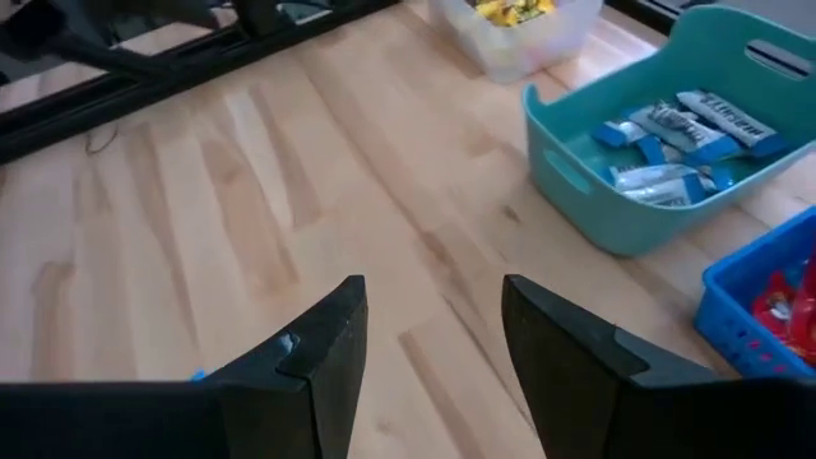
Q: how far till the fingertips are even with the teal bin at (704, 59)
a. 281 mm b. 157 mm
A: a
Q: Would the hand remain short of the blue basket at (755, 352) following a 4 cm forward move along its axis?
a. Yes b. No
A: a
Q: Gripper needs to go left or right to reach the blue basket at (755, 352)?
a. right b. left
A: a
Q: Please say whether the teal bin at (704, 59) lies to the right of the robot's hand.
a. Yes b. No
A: a
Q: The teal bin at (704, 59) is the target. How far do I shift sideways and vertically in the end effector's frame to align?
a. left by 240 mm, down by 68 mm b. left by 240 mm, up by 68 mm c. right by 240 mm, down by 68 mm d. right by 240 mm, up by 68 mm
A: d
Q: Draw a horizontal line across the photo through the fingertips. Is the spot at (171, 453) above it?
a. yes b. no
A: b
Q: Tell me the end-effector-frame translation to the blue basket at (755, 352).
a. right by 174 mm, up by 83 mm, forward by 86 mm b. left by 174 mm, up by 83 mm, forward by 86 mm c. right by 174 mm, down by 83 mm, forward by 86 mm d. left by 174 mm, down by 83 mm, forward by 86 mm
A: c
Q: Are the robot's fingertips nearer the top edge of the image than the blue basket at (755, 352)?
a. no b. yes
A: b
